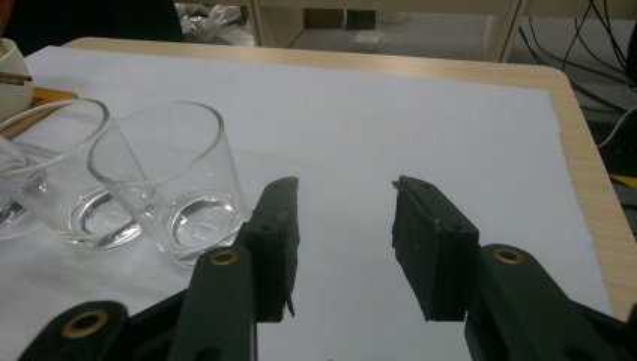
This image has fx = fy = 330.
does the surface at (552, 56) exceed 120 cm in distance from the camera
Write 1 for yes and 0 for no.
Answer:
1
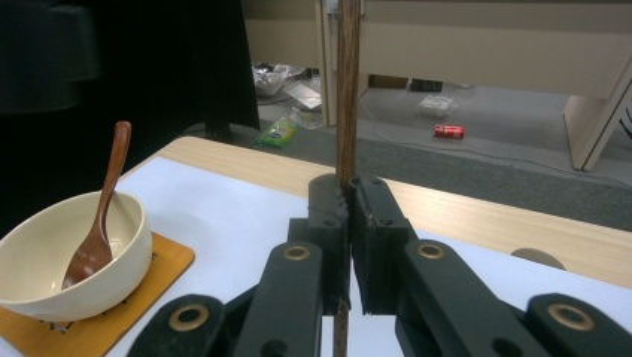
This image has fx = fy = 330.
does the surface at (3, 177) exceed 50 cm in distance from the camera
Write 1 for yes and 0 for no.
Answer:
1
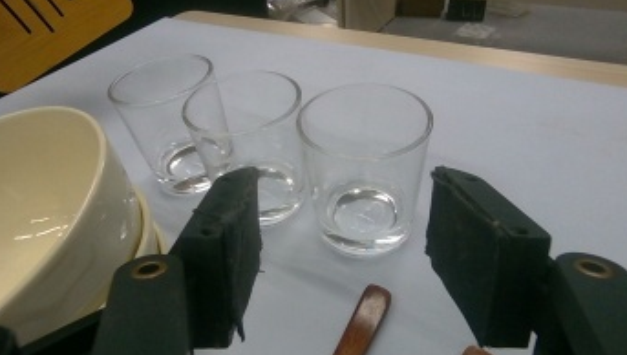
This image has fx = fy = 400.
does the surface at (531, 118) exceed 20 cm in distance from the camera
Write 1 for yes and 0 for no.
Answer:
1
